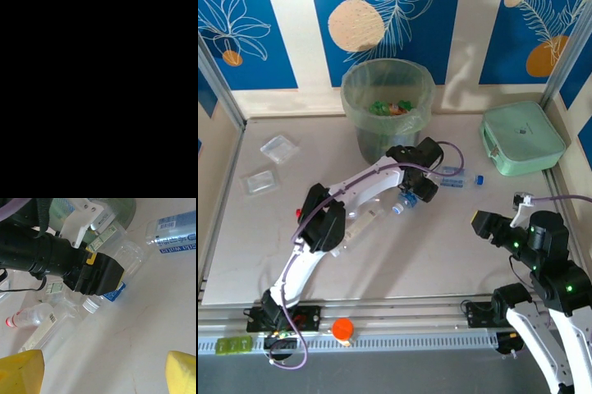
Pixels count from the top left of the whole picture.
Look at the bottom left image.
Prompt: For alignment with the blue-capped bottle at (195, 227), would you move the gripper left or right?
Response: Right.

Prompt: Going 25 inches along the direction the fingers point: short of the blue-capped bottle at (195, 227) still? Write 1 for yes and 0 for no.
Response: 0

